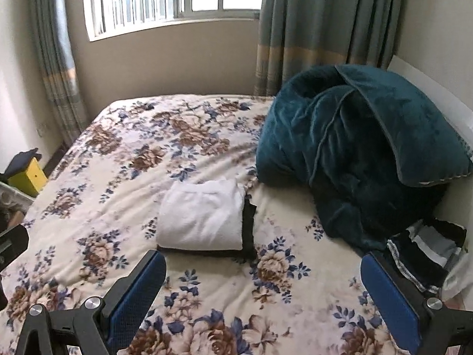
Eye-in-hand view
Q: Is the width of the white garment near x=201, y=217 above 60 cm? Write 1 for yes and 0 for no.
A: 0
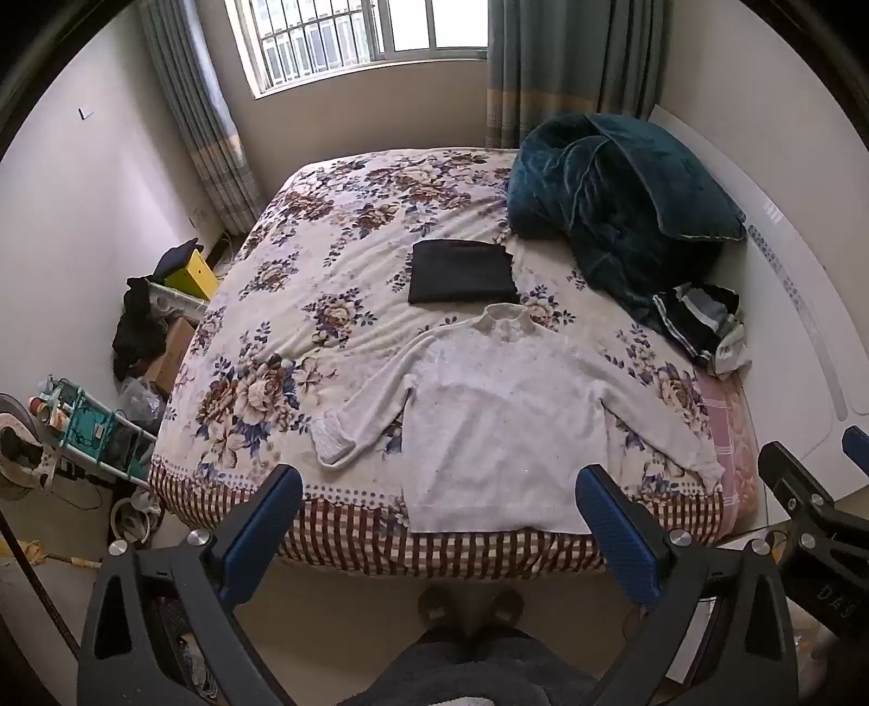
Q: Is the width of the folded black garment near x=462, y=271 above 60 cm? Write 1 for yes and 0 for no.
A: 0
